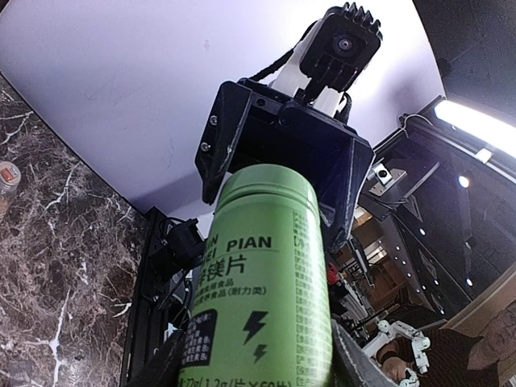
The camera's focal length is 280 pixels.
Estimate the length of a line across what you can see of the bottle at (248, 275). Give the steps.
Actual size ~ 4.3 cm
Opposite edges: (200, 275), (325, 275)
Size in the image = 325 - 200 = 125 px
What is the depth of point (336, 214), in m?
0.153
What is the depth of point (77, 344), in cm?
29.8
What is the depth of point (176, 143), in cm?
66.9
